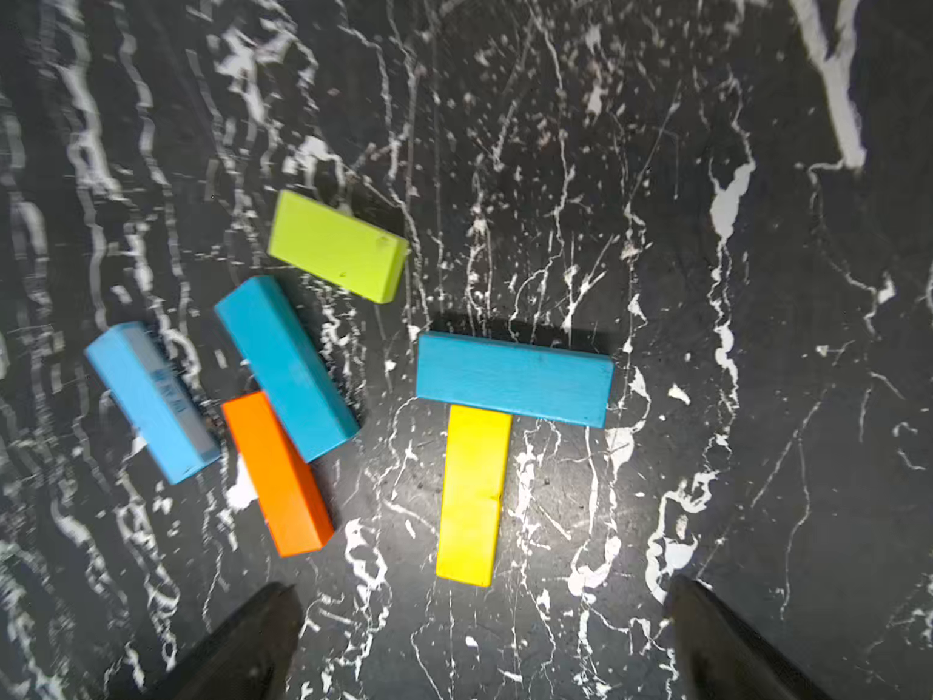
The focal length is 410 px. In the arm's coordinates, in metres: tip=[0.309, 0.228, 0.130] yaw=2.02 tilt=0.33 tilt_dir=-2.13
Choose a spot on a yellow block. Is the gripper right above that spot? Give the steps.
Yellow block: at (475, 450)
Spot straight below the gripper: (529, 431)
Error right in the picture ≈ -0.025 m
Error up in the picture ≈ -0.007 m
Picture right, in the arm's axes = (cos(yaw), sin(yaw)) = (cos(2.02), sin(2.02)) = (-0.434, 0.901)
Picture up, in the arm's axes = (-sin(yaw), cos(yaw)) = (-0.901, -0.434)
Move = error right * picture right + error up * picture up = -0.025 * (-0.434, 0.901) + (-0.007) * (-0.901, -0.434) = (0.017, -0.019) m
Goal = tip + move = (0.309, 0.228) + (0.017, -0.019) = (0.326, 0.209) m
Length of the move = sqrt(0.017^2 + (-0.019)^2) = 0.025 m
Lined up (within 0.02 m)? 0.025 >= 0.02, so no
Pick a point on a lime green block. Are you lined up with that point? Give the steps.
Lime green block: at (333, 246)
Spot straight below the gripper: (529, 431)
Error right in the picture ≈ -0.092 m
Error up in the picture ≈ 0.084 m
Picture right, in the arm's axes = (cos(yaw), sin(yaw)) = (cos(2.02), sin(2.02)) = (-0.434, 0.901)
Picture up, in the arm's axes = (-sin(yaw), cos(yaw)) = (-0.901, -0.434)
Move = error right * picture right + error up * picture up = -0.092 * (-0.434, 0.901) + 0.084 * (-0.901, -0.434) = (-0.036, -0.119) m
Goal = tip + move = (0.309, 0.228) + (-0.036, -0.119) = (0.273, 0.109) m
Length of the move = sqrt((-0.036)^2 + (-0.119)^2) = 0.124 m
Lined up (within 0.02 m)? 0.124 >= 0.02, so no
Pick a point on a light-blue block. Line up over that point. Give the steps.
Light-blue block: at (256, 314)
Spot straight below the gripper: (529, 431)
Error right in the picture ≈ -0.137 m
Error up in the picture ≈ 0.054 m
Picture right, in the arm's axes = (cos(yaw), sin(yaw)) = (cos(2.02), sin(2.02)) = (-0.434, 0.901)
Picture up, in the arm's axes = (-sin(yaw), cos(yaw)) = (-0.901, -0.434)
Move = error right * picture right + error up * picture up = -0.137 * (-0.434, 0.901) + 0.054 * (-0.901, -0.434) = (0.011, -0.147) m
Goal = tip + move = (0.309, 0.228) + (0.011, -0.147) = (0.320, 0.081) m
Length of the move = sqrt(0.011^2 + (-0.147)^2) = 0.147 m
Lined up to begin with (within 0.02 m)? 0.147 >= 0.02, so no
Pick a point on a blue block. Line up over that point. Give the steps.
Blue block: at (123, 355)
Spot straight below the gripper: (529, 431)
Error right in the picture ≈ -0.222 m
Error up in the picture ≈ 0.033 m
Picture right, in the arm's axes = (cos(yaw), sin(yaw)) = (cos(2.02), sin(2.02)) = (-0.434, 0.901)
Picture up, in the arm's axes = (-sin(yaw), cos(yaw)) = (-0.901, -0.434)
Move = error right * picture right + error up * picture up = -0.222 * (-0.434, 0.901) + 0.033 * (-0.901, -0.434) = (0.067, -0.214) m
Goal = tip + move = (0.309, 0.228) + (0.067, -0.214) = (0.376, 0.014) m
Length of the move = sqrt(0.067^2 + (-0.214)^2) = 0.224 m
Lined up to begin with (within 0.02 m)? 0.224 >= 0.02, so no
